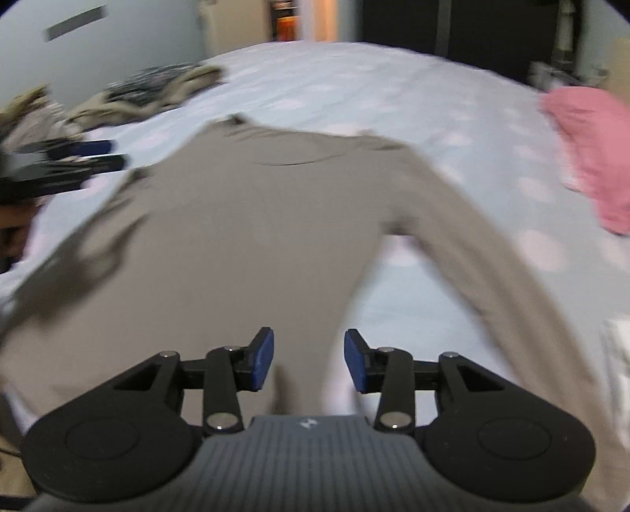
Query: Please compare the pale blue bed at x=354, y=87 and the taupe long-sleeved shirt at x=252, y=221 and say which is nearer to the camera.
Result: The taupe long-sleeved shirt is nearer.
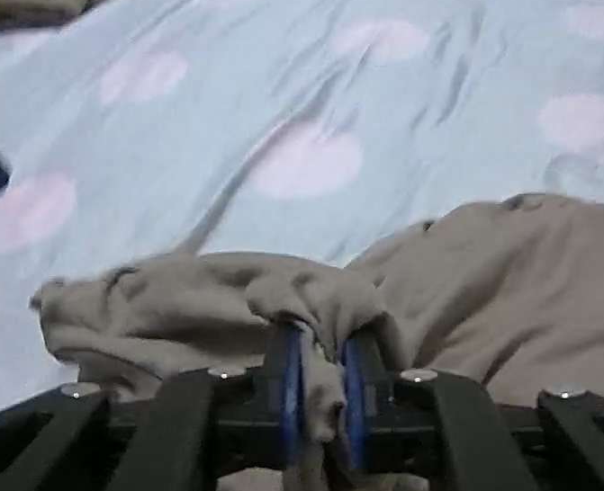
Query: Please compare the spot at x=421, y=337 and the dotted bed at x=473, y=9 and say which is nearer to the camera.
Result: The spot at x=421, y=337 is nearer.
